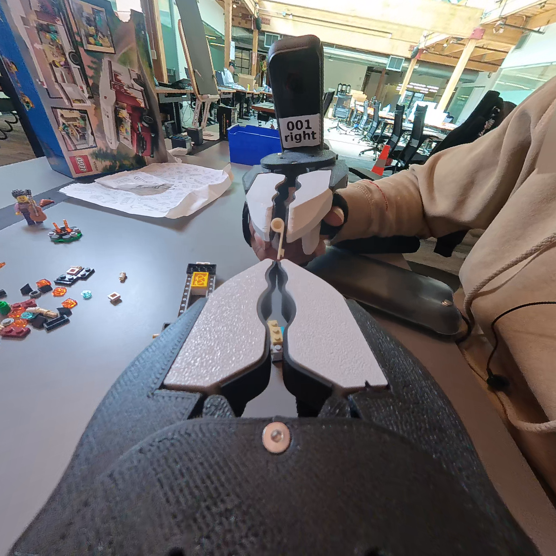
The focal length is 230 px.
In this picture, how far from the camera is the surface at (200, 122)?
116.4 cm
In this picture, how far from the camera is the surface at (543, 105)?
23.6 cm
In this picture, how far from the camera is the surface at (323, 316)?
8.7 cm
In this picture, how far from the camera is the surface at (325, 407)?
5.9 cm
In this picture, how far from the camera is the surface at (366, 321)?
8.6 cm
